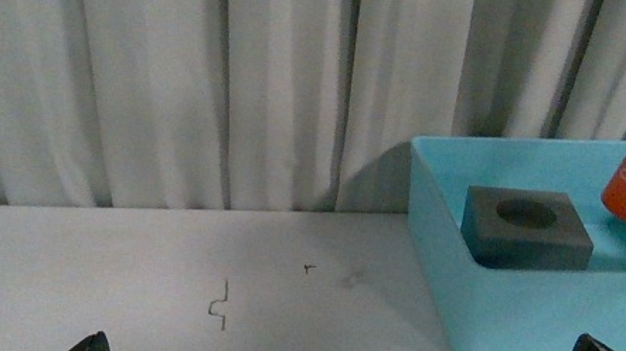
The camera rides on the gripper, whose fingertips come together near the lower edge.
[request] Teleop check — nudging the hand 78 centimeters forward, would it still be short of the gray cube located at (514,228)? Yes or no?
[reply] No.
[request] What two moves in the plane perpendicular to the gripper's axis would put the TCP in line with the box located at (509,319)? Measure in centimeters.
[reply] In gripper coordinates, pointing the fingers straight at the box located at (509,319) calls for a shift of 16 centimeters to the right and 20 centimeters down.
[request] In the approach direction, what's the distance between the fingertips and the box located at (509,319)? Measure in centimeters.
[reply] Estimated 24 centimeters.
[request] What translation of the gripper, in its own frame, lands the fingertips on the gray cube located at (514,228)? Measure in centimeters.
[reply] In the end effector's own frame, reaching the gray cube located at (514,228) takes a move of 19 centimeters to the right, 17 centimeters down and 33 centimeters forward.
